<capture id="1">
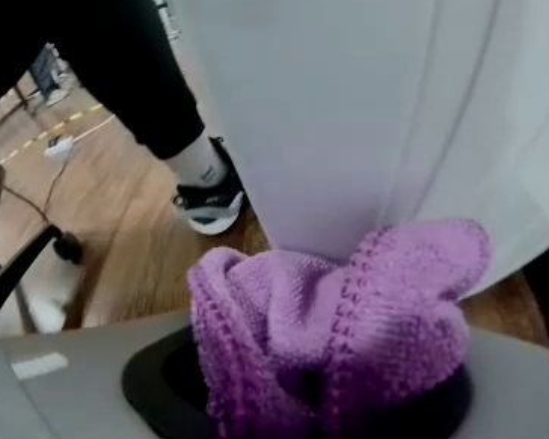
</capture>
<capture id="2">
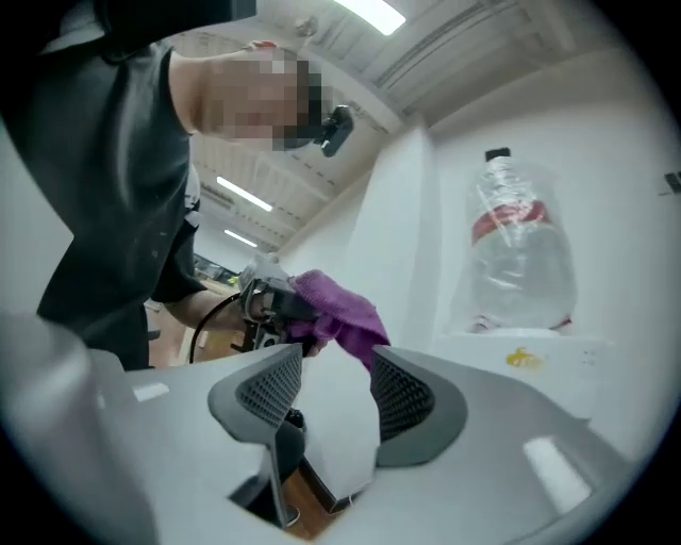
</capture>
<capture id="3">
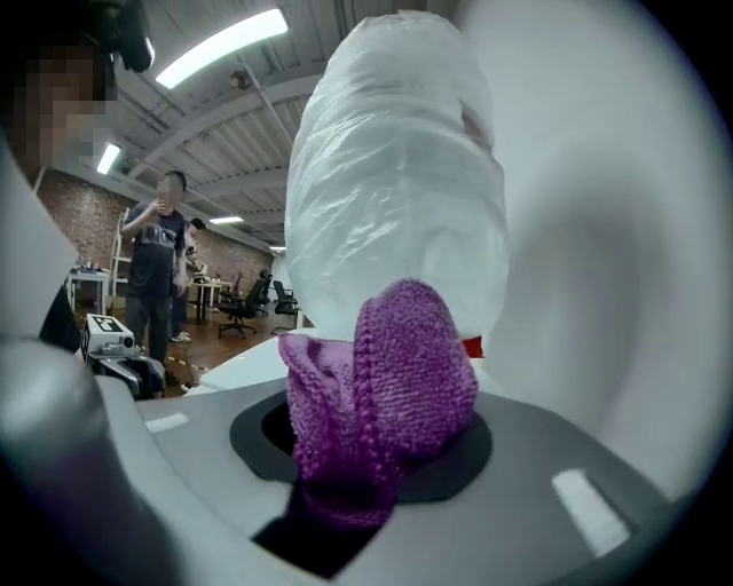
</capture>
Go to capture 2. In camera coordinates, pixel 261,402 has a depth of 6 centimeters.
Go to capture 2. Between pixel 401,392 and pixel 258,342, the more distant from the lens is pixel 258,342.
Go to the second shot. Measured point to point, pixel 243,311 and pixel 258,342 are 5 centimeters apart.
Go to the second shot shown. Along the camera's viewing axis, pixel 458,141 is 92 centimeters out.
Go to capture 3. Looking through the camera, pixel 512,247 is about 30 centimeters away.
